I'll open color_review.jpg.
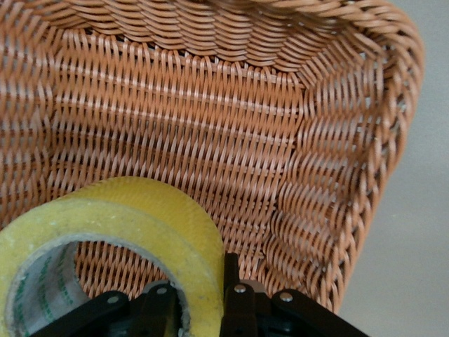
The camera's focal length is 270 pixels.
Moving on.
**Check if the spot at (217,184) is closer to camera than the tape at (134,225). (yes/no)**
No

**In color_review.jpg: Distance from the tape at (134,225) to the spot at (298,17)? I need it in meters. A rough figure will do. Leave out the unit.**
0.13

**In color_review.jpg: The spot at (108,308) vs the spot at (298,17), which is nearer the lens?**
spot at (108,308)

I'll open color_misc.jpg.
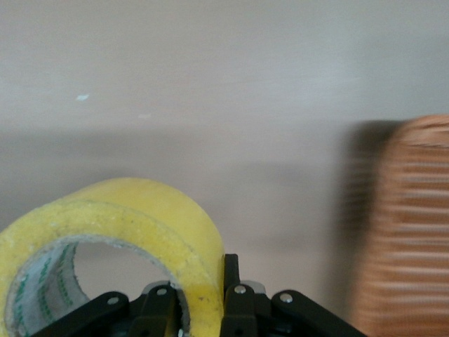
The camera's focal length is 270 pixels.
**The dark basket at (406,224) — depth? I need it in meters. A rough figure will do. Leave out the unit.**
0.34

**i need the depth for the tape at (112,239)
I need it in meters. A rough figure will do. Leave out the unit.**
0.10

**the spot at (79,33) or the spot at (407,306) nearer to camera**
spot at (79,33)

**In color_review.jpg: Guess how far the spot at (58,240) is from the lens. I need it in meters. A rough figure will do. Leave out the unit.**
0.10

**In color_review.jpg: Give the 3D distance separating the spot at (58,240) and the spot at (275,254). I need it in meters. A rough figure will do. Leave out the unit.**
0.14

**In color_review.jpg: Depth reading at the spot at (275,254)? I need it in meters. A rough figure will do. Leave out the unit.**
0.20

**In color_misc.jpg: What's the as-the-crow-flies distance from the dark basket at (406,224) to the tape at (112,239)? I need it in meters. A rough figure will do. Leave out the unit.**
0.37

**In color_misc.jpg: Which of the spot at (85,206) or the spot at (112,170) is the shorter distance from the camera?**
spot at (85,206)

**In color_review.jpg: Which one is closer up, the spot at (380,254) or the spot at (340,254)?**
spot at (340,254)

